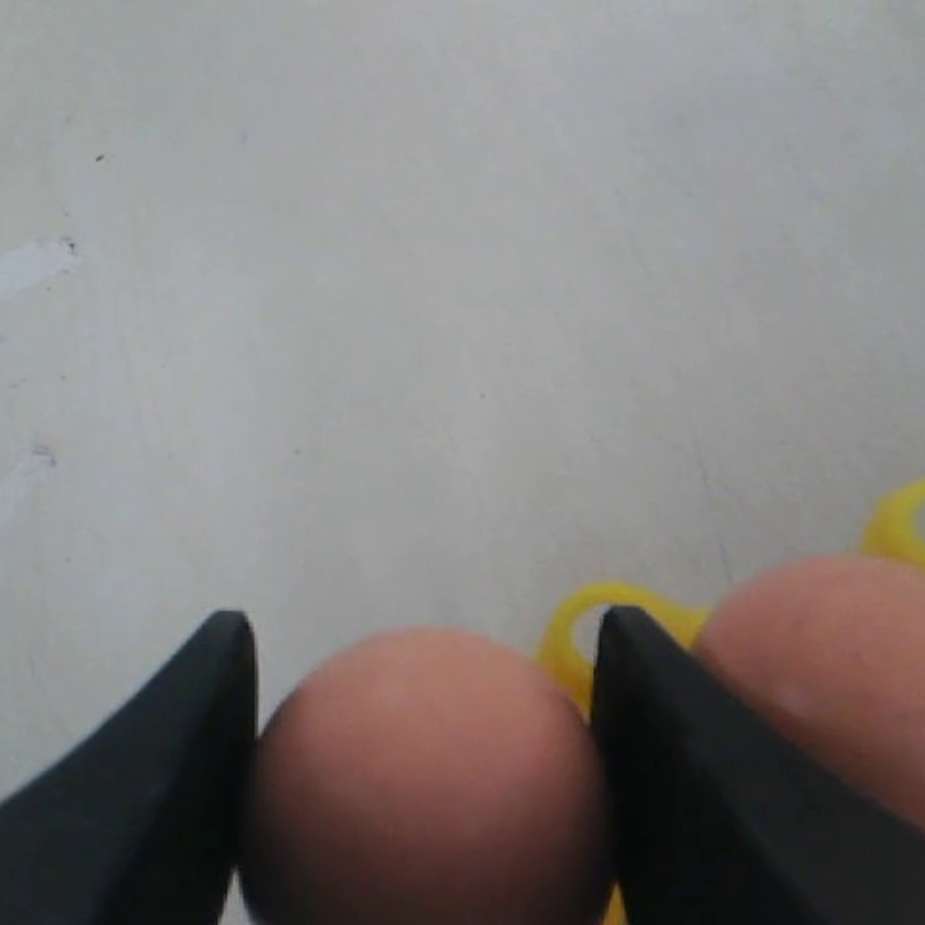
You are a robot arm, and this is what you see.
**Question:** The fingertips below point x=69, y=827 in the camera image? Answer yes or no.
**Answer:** No.

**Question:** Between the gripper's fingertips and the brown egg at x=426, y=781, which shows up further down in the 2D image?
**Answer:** The brown egg at x=426, y=781.

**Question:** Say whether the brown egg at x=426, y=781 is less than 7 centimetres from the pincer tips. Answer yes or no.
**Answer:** Yes.

